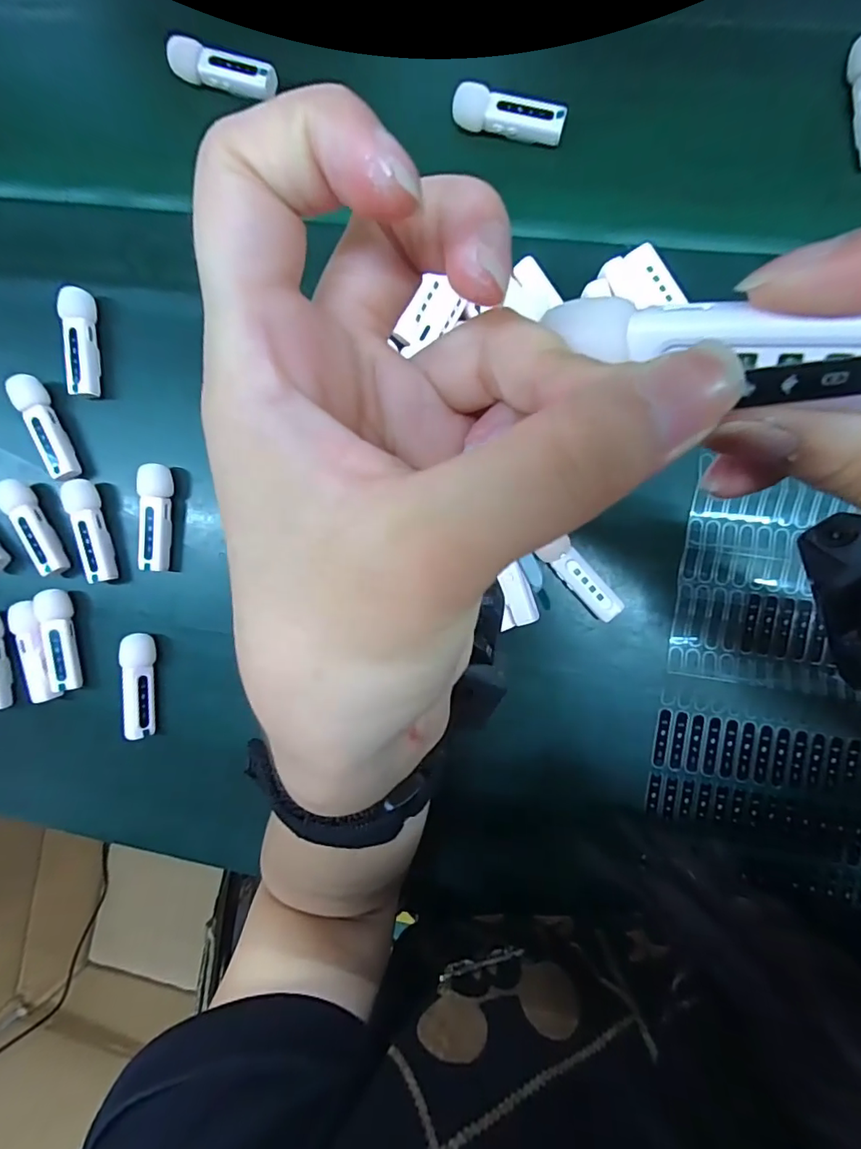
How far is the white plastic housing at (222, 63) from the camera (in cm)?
30.0
